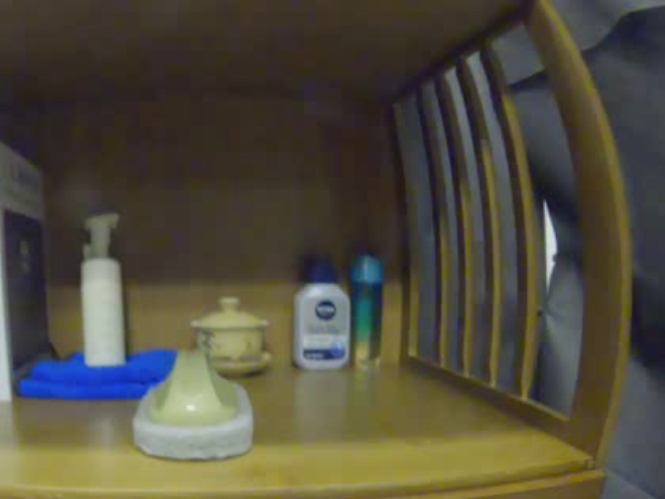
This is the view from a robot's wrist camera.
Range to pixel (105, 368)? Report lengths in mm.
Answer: 401
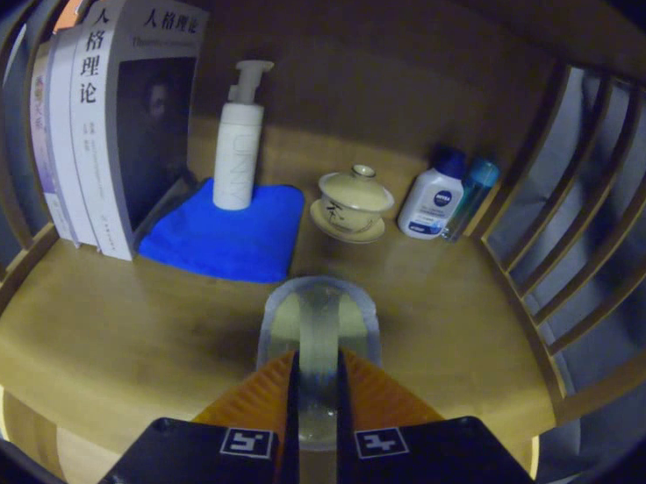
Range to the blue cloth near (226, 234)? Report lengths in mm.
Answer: 239
